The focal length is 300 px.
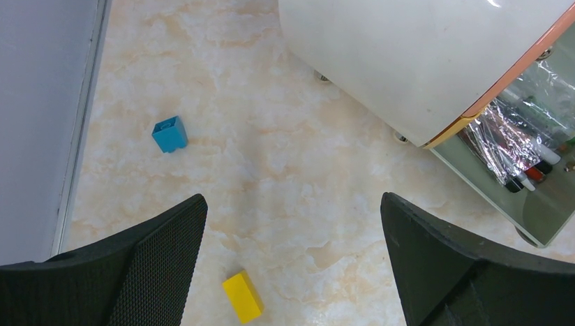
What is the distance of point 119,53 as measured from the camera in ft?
1.403

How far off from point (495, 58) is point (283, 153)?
0.255 metres

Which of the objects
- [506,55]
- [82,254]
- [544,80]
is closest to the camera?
[82,254]

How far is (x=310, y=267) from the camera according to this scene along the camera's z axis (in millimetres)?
354

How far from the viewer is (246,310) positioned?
0.328m

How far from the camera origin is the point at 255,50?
0.411m

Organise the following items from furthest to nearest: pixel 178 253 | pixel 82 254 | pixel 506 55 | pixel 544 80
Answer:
1. pixel 544 80
2. pixel 506 55
3. pixel 178 253
4. pixel 82 254

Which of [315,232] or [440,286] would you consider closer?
[440,286]

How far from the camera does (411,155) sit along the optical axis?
0.368 meters

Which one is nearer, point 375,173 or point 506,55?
point 506,55

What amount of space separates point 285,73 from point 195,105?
12.7 cm

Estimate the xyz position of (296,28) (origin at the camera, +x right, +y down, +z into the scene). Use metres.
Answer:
(0.008, -0.113, 0.252)

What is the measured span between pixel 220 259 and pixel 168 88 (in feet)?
0.778

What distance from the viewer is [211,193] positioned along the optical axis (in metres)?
0.380

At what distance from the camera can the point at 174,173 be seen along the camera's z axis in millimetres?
389

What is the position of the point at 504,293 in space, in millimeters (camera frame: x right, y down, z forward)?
(45, 27, 61)

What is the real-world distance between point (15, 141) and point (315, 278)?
407 millimetres

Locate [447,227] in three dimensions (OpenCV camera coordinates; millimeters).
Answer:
(52, 21, 97)

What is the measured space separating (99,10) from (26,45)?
0.143 meters

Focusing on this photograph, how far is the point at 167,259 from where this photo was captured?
0.104 m

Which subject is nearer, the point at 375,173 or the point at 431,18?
the point at 431,18

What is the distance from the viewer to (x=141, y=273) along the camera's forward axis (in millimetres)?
87

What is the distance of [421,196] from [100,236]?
401 mm
